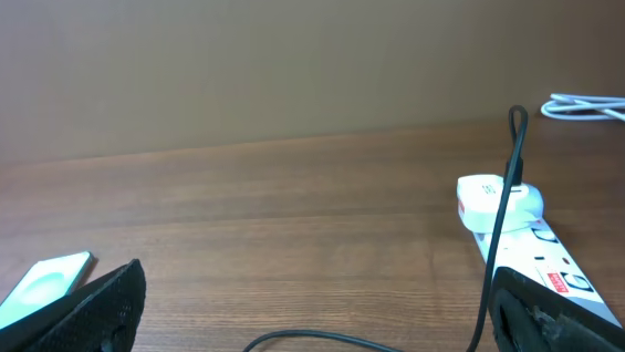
The red sticker at (x=558, y=280) lies roughly 263mm from the fingertips.
